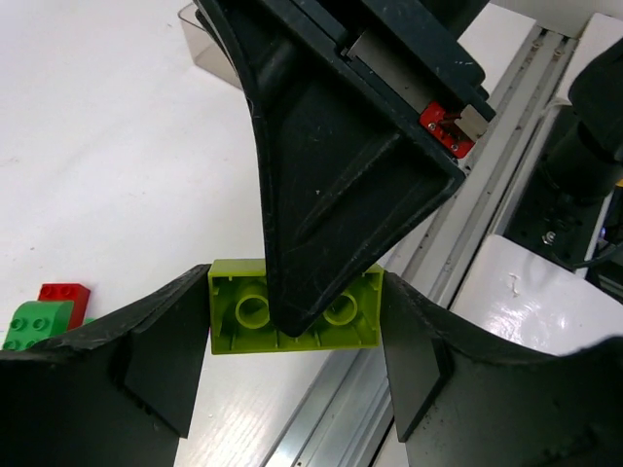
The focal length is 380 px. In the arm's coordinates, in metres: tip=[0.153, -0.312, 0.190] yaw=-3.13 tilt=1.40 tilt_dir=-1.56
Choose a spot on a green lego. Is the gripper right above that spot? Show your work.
Green lego: at (37, 321)
Spot straight below the gripper: (295, 279)
Offset right in the picture ≈ -0.193 m
Offset up in the picture ≈ 0.022 m (as if seen from straight overhead; perspective puts the point's pixel below the landing spot)
Picture right, in the arm's axes = (cos(yaw), sin(yaw)) = (cos(-3.13), sin(-3.13)) = (-1.000, -0.012)
Picture up, in the arm's axes = (-sin(yaw), cos(yaw)) = (0.012, -1.000)
Move = offset right × picture right + offset up × picture up = -0.193 × (-1.000, -0.012) + 0.022 × (0.012, -1.000) = (0.193, -0.020) m
Goal = tip + move = (0.153, -0.312) + (0.193, -0.020) = (0.346, -0.332) m
Length of the move = √(0.193² + (-0.020)²) = 0.194 m
Lined up (within 0.02 m)? 0.194 ≥ 0.02, so no
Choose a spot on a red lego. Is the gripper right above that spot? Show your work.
Red lego: at (53, 292)
Spot straight below the gripper: (295, 279)
Offset right in the picture ≈ -0.201 m
Offset up in the picture ≈ 0.051 m (as if seen from straight overhead; perspective puts the point's pixel below the landing spot)
Picture right, in the arm's axes = (cos(yaw), sin(yaw)) = (cos(-3.13), sin(-3.13)) = (-1.000, -0.012)
Picture up, in the arm's axes = (-sin(yaw), cos(yaw)) = (0.012, -1.000)
Move = offset right × picture right + offset up × picture up = -0.201 × (-1.000, -0.012) + 0.051 × (0.012, -1.000) = (0.202, -0.049) m
Goal = tip + move = (0.153, -0.312) + (0.202, -0.049) = (0.355, -0.361) m
Length of the move = √(0.202² + (-0.049)²) = 0.208 m
Lined up (within 0.02 m)? 0.208 ≥ 0.02, so no
